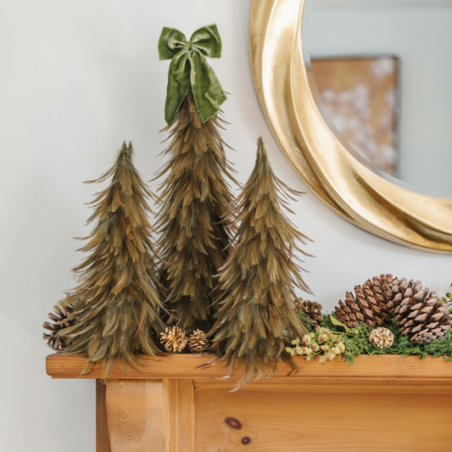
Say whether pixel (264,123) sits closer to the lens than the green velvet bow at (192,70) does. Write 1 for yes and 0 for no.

0

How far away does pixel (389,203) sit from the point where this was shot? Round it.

104 centimetres

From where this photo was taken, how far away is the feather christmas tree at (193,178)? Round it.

91 centimetres

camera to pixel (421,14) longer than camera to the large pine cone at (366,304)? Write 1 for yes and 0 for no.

1

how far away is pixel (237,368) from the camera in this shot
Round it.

85 centimetres

